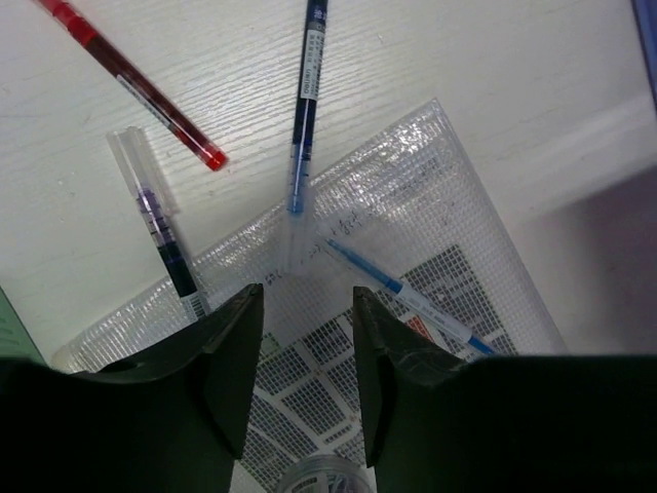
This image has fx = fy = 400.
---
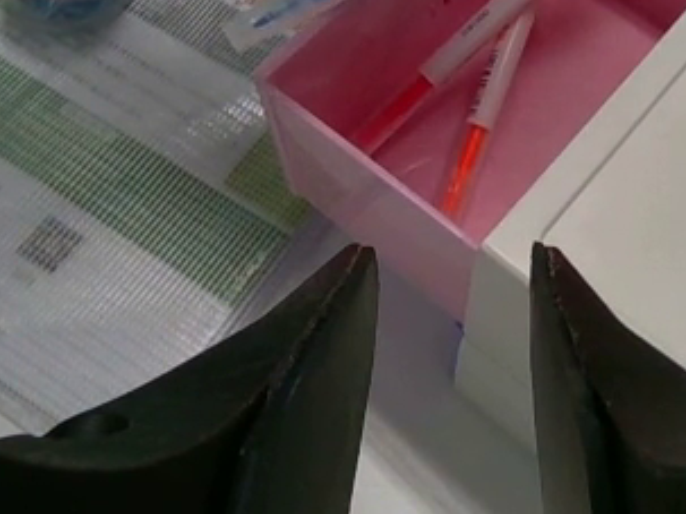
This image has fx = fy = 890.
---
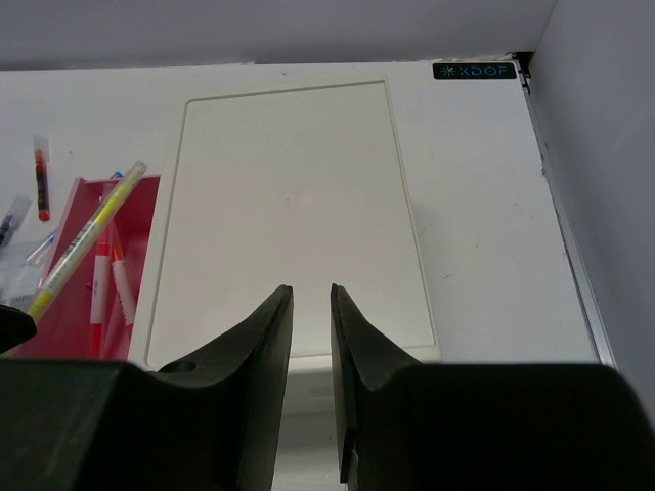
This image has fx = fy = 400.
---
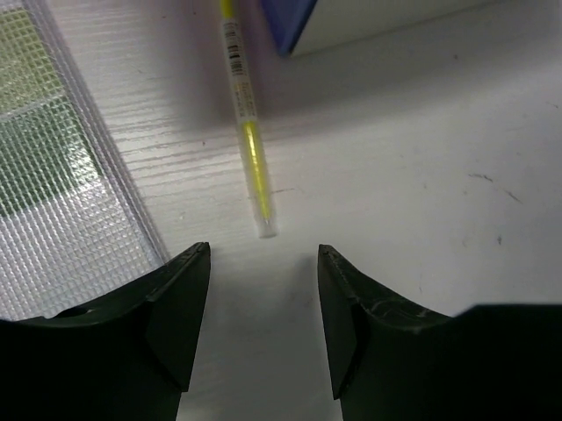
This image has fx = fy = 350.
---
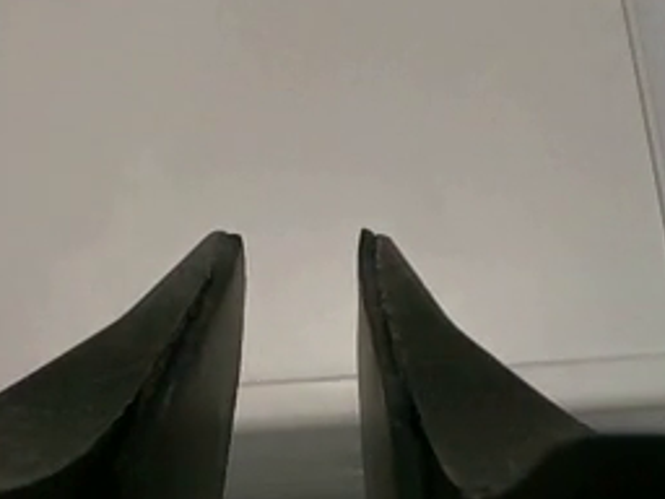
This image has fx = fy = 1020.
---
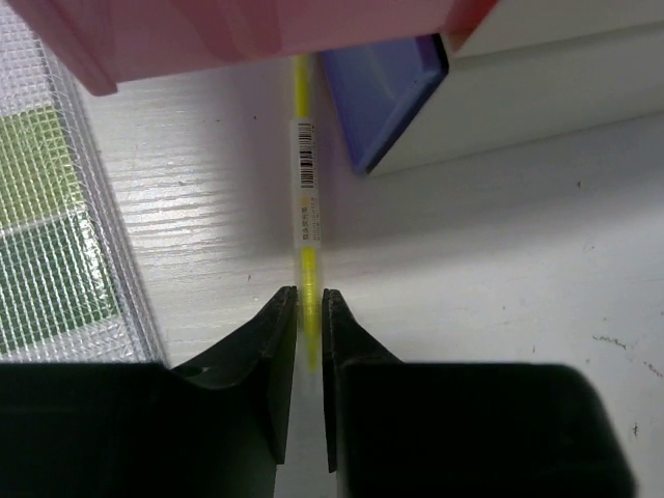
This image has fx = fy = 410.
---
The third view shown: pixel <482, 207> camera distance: 43.9 cm.
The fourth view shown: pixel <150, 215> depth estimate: 15.5 cm.
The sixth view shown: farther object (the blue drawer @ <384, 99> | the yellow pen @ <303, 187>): The yellow pen.
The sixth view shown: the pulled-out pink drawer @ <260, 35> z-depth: 6.3 cm.
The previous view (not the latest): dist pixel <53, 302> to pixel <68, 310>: 0.4 cm.
